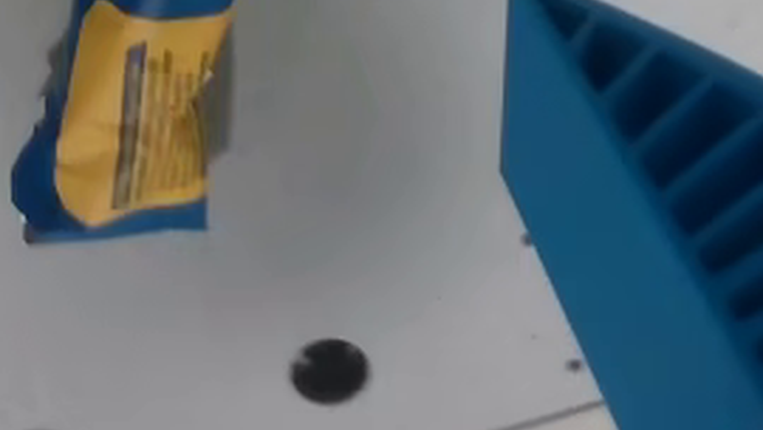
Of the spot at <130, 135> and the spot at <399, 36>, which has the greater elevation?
The spot at <130, 135>
